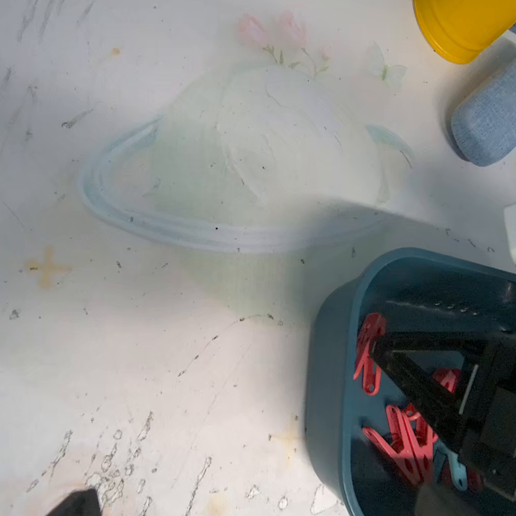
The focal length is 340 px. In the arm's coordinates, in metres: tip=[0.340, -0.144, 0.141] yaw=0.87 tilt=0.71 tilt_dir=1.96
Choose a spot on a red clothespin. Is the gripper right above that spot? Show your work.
Red clothespin: at (371, 385)
Going straight down, the gripper lands at: (181, 413)
Offset right in the image ≈ 0.135 m
Offset up in the image ≈ 0.013 m
Image right, in the arm's axes = (cos(yaw), sin(yaw)) = (cos(0.87), sin(0.87)) = (0.645, 0.764)
Image up, in the arm's axes = (-sin(yaw), cos(yaw)) = (-0.764, 0.645)
Move = offset right × image right + offset up × image up = 0.135 × (0.645, 0.764) + 0.013 × (-0.764, 0.645) = (0.077, 0.112) m
Goal = tip + move = (0.340, -0.144) + (0.077, 0.112) = (0.417, -0.032) m
Distance to move = √(0.077² + 0.112²) = 0.136 m
Lined up (within 0.02 m)? 0.136 ≥ 0.02, so no
